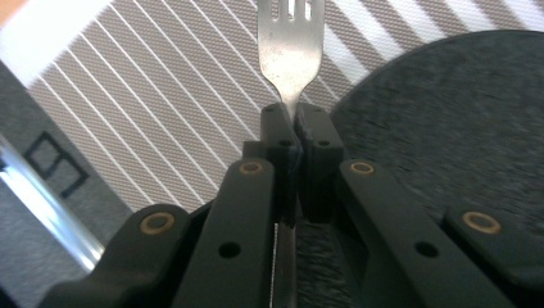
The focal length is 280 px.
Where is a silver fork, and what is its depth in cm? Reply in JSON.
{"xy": [289, 35], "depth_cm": 11.5}
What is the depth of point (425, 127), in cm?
14.6
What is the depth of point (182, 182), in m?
0.171
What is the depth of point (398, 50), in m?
0.155
